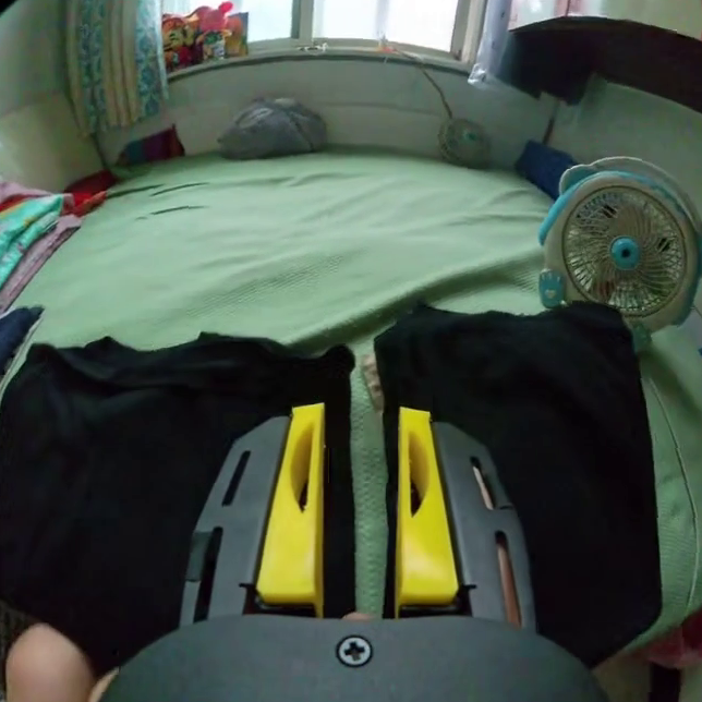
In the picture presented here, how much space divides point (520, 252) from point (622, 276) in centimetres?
20.5

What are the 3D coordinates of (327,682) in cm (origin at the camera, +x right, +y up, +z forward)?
(-0.5, -5.2, 2.9)

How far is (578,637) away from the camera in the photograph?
10.2 cm

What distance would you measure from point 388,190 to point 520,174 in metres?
0.869

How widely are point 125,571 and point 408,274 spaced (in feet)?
1.717

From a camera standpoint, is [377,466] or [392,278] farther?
[392,278]

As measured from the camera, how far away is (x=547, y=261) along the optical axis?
0.458 meters

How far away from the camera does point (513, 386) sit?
223mm

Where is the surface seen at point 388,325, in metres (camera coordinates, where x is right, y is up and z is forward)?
(0.047, 0.033, 0.386)

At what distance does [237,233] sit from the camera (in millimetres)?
585

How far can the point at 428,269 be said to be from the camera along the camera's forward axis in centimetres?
48.9

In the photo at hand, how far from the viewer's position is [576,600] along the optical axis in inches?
4.73

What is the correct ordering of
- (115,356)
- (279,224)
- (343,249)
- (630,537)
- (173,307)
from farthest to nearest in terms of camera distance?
1. (279,224)
2. (343,249)
3. (173,307)
4. (115,356)
5. (630,537)

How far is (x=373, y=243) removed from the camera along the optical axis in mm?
543

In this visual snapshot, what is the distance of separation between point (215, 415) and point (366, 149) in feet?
4.260

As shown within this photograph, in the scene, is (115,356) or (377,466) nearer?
(377,466)

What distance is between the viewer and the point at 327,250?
0.519m

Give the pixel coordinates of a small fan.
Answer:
(621, 243)
